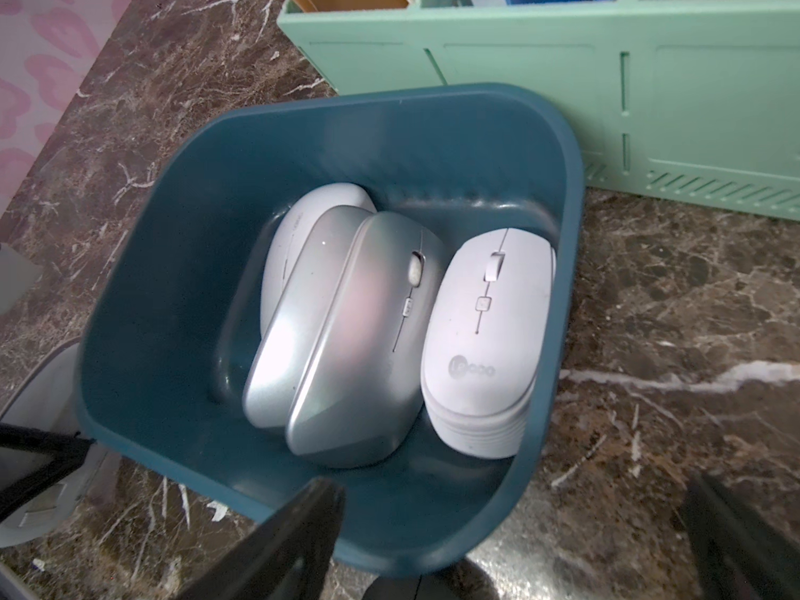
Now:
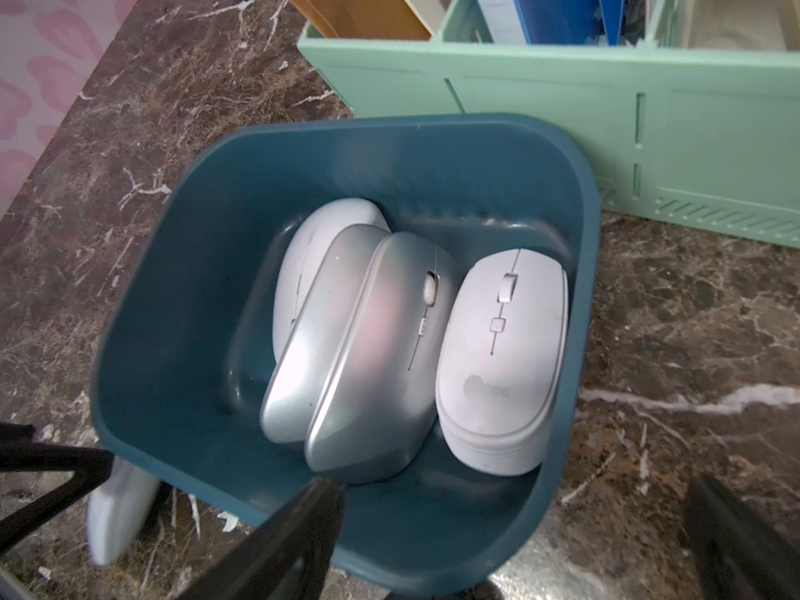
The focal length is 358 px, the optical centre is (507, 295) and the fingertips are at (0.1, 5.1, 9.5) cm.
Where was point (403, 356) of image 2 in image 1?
[387, 338]
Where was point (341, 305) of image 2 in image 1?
[323, 287]
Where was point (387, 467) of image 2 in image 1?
[372, 452]
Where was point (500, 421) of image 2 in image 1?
[486, 401]
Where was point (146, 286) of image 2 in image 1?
[129, 276]
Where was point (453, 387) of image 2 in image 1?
[438, 368]
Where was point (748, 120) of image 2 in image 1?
[737, 75]
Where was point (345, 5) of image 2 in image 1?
out of view
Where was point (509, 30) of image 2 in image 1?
out of view
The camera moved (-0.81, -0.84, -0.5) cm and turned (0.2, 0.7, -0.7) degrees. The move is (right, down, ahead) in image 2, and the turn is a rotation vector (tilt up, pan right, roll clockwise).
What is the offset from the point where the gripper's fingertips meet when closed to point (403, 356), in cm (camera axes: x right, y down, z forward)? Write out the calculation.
In image 1: (387, 338)
Lens distortion: small
Corrected for the turn = (387, 338) rotated by (-0.2, -0.7, 0.7) degrees = (382, 338)
Parallax in x = 382 - 403 = -21 px
Pixels from centre = 382 - 507 = -125 px
Depth = (focal length * move right - pixels from centre * move ahead) / parallax = (358 * (-0.81) - (-125) * (-0.5)) / (-21) = (-289.98 - 62.5) / (-21) = -352.48 / (-21) = 16.8 cm
Right of the camera ≈ -4.9 cm
Down from the camera ≈ 2.7 cm
From the fingertips = (right, down, depth) - fingertips = (-4.9, 2.7, 16.8) - (0.1, 5.1, 9.5) = (-5.0, -2.4, 7.3) cm
Is that point where the fingertips would close? no
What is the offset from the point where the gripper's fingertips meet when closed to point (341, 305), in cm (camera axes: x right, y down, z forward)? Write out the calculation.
In image 1: (323, 287)
Lens distortion: small
Corrected for the turn = (323, 287) rotated by (-0.2, -0.7, 0.7) degrees = (318, 286)
Parallax in x = 318 - 341 = -23 px
Pixels from centre = 318 - 507 = -189 px
Depth = (focal length * move right - pixels from centre * move ahead) / parallax = (358 * (-0.81) - (-189) * (-0.5)) / (-23) = (-289.98 - 94.5) / (-23) = -384.48 / (-23) = 16.7 cm
Right of the camera = (x - centre x) * depth / focal length = (341 - 507) * 16.7 / 358 = -7.7 cm
Down from the camera = (y - centre y) * depth / focal length = (305 - 295) * 16.7 / 358 = 0.5 cm
From the fingertips = (right, down, depth) - fingertips = (-7.7, 0.5, 16.7) - (0.1, 5.1, 9.5) = (-7.8, -4.6, 7.2) cm
Is that point where the fingertips would close? no
